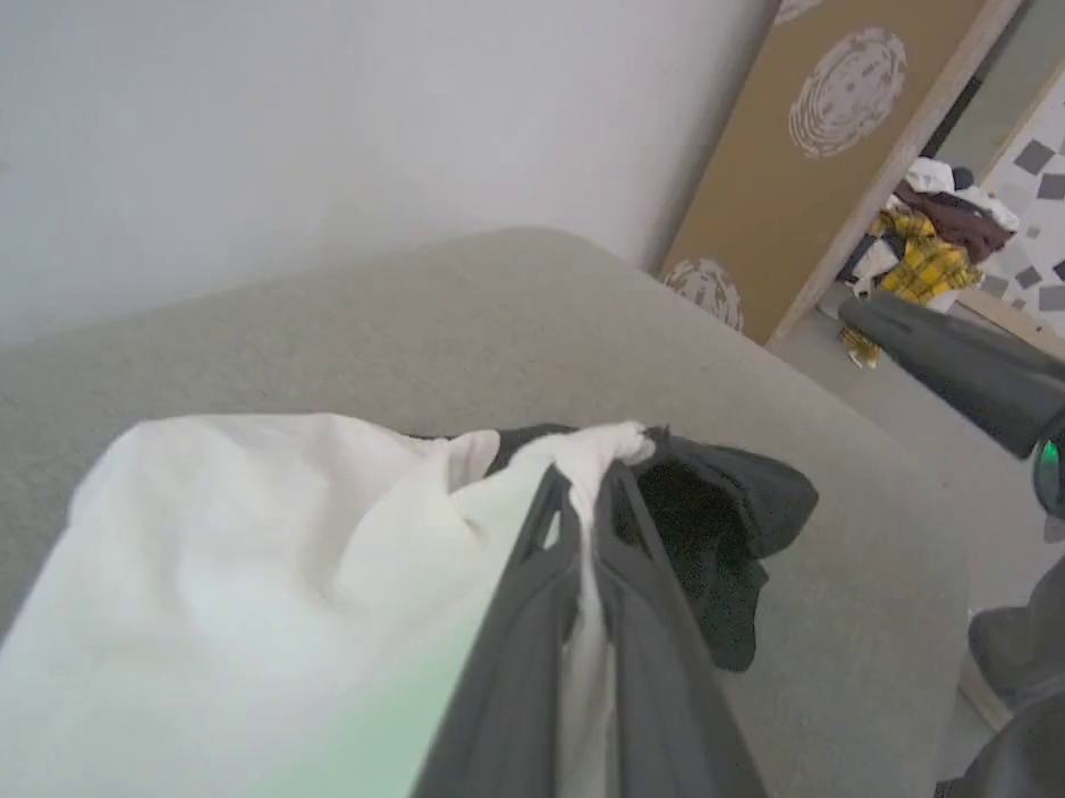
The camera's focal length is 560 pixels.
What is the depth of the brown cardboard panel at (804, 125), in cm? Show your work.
Real size ≈ 23.6 cm
Edge pixels: (745, 87), (877, 173)
Size in pixels = √((877 - 745)² + (173 - 87)²) = 158 px
Depth = focal length · real size / size in pixels = 560 · 23.6 / 158 = 83.6 cm
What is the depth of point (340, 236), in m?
0.533
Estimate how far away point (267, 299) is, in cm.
34.8
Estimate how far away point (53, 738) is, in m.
0.155
